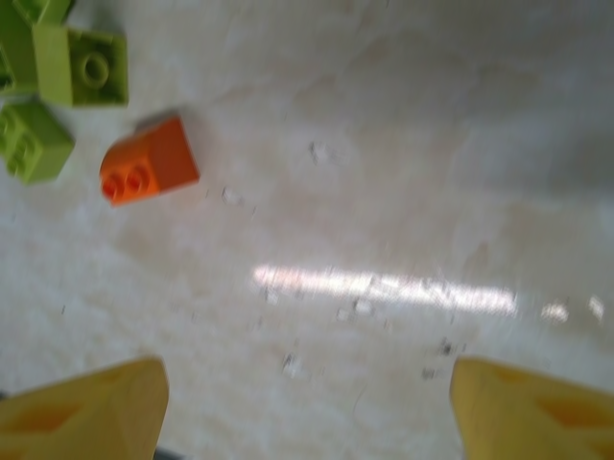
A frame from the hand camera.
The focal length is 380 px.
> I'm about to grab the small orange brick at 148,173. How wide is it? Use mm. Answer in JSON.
{"value_mm": 42}
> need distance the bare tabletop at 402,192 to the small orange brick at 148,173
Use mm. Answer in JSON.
{"value_mm": 107}
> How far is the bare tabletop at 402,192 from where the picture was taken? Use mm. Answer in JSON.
{"value_mm": 153}
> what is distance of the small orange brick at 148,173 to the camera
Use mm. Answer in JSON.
{"value_mm": 161}
